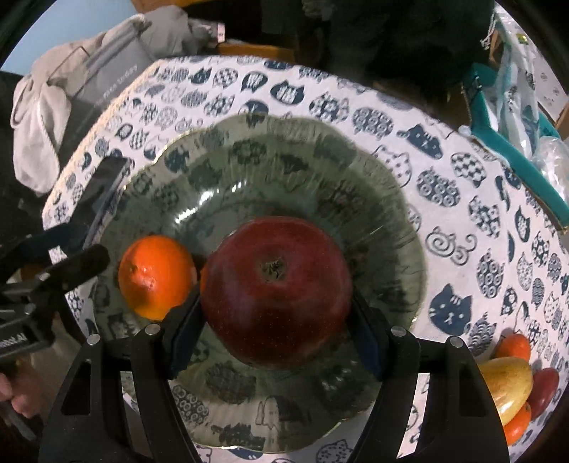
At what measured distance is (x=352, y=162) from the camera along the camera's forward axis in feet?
0.430

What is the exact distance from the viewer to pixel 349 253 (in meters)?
0.159

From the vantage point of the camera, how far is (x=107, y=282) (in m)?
0.180

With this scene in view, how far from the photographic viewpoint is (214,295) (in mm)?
80

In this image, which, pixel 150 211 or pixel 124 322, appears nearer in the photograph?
pixel 124 322

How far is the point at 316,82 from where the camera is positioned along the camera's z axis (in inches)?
7.91

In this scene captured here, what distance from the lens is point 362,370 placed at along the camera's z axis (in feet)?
0.389

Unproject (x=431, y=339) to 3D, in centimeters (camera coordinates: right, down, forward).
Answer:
(10.6, 7.4, 10.7)

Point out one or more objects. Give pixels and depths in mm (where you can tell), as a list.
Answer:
- orange (157, 275): 131 mm
- green glass plate (284, 149)
- red apple (278, 291): 71 mm

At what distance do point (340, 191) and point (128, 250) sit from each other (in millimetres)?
174

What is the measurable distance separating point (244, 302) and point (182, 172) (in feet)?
0.603

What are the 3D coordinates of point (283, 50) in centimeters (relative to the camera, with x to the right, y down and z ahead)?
(2.6, -52.5, 48.1)

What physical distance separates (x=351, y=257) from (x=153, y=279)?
142 mm

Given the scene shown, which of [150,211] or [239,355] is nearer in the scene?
[239,355]

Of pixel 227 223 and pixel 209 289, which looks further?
pixel 227 223

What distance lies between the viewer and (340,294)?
0.076m

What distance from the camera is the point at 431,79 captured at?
32.2 centimetres

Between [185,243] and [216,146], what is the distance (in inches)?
3.99
